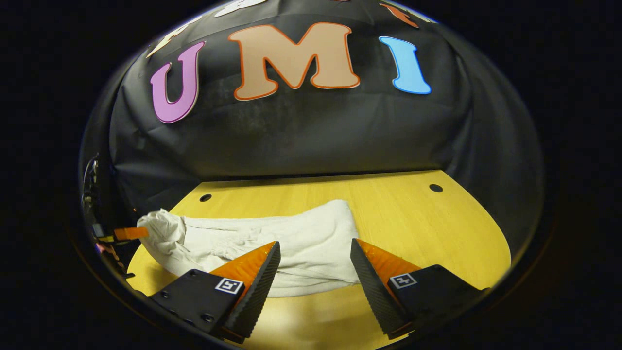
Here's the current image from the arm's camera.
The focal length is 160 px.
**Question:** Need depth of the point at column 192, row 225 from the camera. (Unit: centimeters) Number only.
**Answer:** 31.8

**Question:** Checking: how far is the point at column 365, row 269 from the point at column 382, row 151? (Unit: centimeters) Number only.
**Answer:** 43.2

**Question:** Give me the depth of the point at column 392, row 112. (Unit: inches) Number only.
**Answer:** 14.9

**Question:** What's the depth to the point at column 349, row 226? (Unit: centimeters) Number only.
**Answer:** 26.7

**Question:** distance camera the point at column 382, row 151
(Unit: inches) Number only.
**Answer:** 17.6

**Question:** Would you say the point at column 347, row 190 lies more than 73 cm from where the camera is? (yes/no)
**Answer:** no

